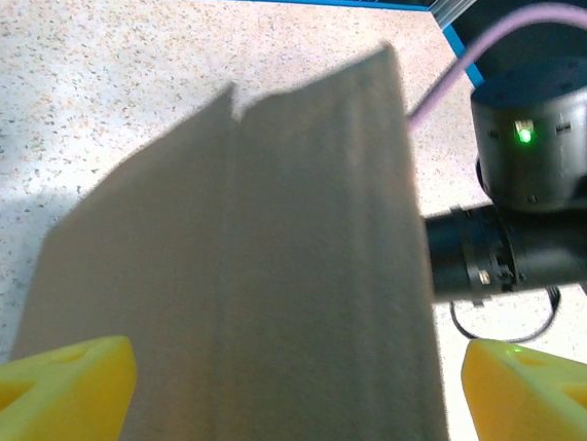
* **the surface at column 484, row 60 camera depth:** 69.5 centimeters
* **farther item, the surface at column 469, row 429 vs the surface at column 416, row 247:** the surface at column 469, row 429
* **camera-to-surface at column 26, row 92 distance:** 28.6 centimeters
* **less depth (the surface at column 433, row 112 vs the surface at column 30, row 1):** the surface at column 30, row 1
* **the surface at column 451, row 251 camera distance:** 22.8 centimeters
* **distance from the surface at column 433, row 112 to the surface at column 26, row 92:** 48.1 centimeters
